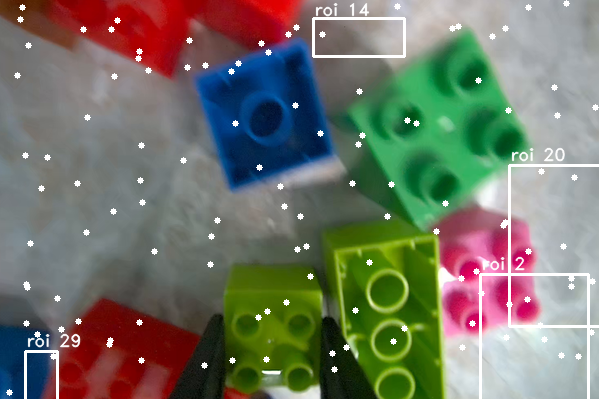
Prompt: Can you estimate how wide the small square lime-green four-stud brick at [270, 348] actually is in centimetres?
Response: 3.1 cm wide.

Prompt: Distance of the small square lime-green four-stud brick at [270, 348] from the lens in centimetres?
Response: That's 8.8 cm.

